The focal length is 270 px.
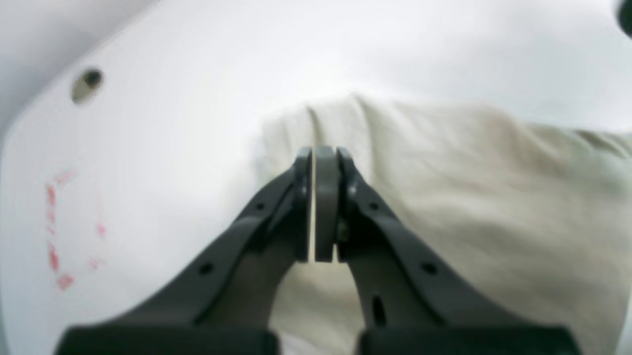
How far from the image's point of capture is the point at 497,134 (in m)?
0.194

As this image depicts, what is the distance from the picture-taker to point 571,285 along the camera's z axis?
0.509 feet

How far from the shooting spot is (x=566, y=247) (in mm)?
161

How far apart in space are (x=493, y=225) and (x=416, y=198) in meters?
0.051

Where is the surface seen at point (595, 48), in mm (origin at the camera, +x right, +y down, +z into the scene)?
(196, -95, 187)

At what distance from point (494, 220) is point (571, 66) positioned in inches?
4.96

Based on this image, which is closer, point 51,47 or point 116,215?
point 116,215

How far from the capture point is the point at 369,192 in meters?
0.093

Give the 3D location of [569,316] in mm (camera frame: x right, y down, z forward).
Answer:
(142, 79, 151)

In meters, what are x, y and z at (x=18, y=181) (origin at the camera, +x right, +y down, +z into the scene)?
(-0.448, 0.002, 0.388)

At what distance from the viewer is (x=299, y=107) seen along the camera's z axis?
0.266m

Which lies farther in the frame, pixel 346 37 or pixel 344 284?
pixel 346 37

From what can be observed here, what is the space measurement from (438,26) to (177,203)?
30.5 centimetres

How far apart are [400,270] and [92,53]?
1.997 feet

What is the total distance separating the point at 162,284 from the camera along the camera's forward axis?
0.835ft

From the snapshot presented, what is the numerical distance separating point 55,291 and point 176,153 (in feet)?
0.673

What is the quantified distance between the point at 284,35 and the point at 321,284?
268mm

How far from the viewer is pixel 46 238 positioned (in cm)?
32.7

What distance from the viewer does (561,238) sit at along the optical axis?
0.534ft

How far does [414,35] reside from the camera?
24.4cm

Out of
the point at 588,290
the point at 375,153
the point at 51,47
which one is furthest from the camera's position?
the point at 51,47

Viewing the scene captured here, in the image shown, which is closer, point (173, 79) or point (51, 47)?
point (173, 79)

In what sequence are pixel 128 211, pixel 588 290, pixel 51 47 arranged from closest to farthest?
1. pixel 588 290
2. pixel 128 211
3. pixel 51 47
